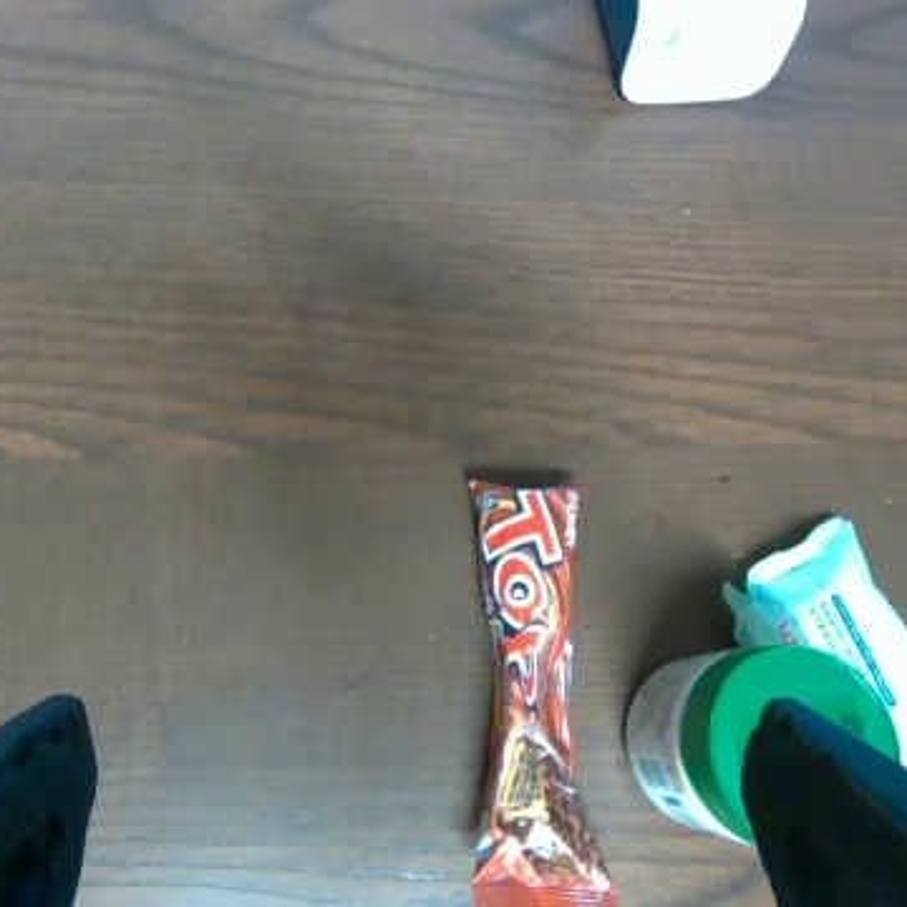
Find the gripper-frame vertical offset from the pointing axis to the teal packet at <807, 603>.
Down: 0.13 meters.
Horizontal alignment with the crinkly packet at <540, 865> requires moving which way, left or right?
Right.
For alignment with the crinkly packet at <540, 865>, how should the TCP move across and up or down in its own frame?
Right: 0.05 meters / down: 0.19 meters.
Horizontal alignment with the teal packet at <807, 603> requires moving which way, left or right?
Right.
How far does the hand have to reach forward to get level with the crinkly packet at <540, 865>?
0.13 meters.
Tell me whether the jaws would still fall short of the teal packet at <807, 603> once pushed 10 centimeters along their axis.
Yes.
